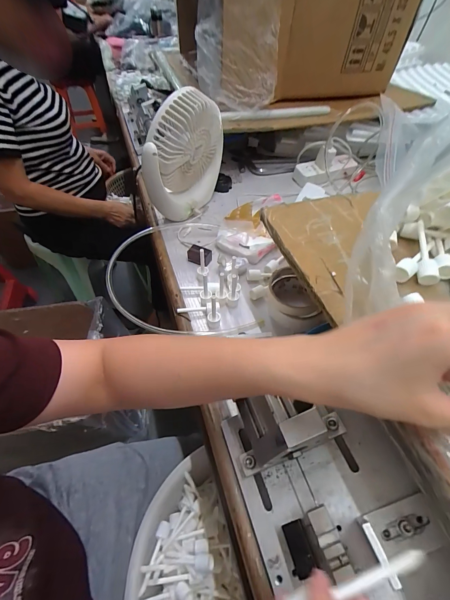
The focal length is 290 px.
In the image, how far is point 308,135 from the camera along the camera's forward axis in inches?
29.39

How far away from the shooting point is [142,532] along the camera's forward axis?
41.0 cm

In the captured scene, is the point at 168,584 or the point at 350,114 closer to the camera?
the point at 168,584

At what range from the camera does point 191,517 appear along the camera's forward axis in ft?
1.455

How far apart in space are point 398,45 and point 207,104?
0.549 m

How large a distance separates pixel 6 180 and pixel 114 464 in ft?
2.178

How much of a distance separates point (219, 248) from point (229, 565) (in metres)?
0.494

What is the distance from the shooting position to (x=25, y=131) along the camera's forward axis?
689 mm

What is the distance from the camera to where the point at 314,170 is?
678 mm

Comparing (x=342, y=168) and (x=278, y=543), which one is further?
(x=342, y=168)

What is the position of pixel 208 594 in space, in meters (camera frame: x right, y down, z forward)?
(-0.023, 0.414, 0.404)

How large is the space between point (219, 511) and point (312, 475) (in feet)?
0.847

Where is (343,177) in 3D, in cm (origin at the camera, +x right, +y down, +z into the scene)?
(29.8, -30.6, 72.2)

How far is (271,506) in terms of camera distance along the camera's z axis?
277 mm

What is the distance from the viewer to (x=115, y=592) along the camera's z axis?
1.180ft

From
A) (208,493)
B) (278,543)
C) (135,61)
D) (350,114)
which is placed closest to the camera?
(278,543)

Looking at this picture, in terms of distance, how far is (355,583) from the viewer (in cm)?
16.4

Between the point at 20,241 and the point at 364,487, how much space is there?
1.620m

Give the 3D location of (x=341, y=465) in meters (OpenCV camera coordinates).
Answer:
(0.112, 0.159, 0.278)

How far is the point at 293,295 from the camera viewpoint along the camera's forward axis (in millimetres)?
484

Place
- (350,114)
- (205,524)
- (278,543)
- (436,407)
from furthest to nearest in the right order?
(350,114) → (205,524) → (278,543) → (436,407)

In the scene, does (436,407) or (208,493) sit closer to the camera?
(436,407)

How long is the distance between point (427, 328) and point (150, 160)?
1.541 ft
